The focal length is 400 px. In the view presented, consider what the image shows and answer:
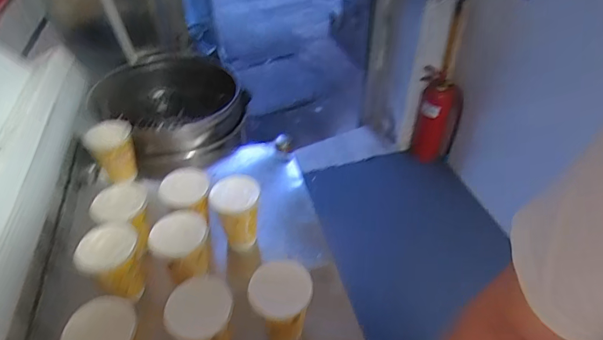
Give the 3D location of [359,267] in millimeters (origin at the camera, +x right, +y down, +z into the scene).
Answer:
(343, 576, 2398)

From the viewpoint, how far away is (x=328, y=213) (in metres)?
2.170

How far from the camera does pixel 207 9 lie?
5.148ft

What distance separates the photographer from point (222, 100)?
3.492ft

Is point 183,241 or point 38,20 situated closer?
point 183,241

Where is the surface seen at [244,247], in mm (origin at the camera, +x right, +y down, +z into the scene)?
(-95, 128, 667)

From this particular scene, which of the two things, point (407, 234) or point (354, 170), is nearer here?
point (354, 170)

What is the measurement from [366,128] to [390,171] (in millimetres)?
248

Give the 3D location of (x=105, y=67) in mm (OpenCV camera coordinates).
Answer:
(-472, -246, 972)

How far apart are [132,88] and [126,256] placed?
0.602 metres

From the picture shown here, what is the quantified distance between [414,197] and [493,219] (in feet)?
1.491

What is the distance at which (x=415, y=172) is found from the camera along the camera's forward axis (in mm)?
2021

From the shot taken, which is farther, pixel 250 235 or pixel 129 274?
pixel 250 235

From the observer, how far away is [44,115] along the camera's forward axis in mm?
239

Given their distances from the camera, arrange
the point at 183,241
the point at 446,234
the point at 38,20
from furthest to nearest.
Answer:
1. the point at 446,234
2. the point at 38,20
3. the point at 183,241

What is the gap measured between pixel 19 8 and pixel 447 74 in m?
1.485

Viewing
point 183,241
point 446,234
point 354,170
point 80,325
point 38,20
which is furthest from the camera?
point 446,234

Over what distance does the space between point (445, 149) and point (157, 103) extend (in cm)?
138.9

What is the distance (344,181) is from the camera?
2039 millimetres

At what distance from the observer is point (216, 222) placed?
63.2 centimetres

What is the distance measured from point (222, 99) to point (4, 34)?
1.545ft

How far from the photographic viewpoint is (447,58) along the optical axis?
1649 millimetres

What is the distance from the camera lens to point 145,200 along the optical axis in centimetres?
61.3
